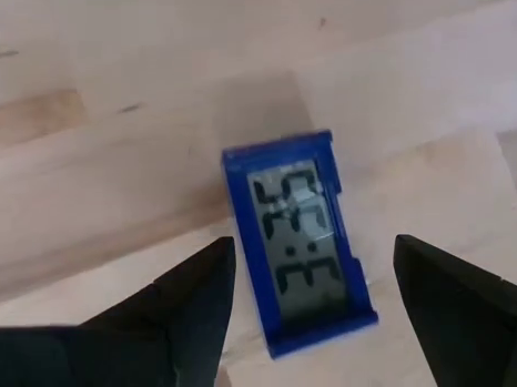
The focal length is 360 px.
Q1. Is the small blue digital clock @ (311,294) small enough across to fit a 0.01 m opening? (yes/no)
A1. no

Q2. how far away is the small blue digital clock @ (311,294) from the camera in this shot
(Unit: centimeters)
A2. 10.7

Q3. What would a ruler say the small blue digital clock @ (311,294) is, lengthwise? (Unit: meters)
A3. 0.061

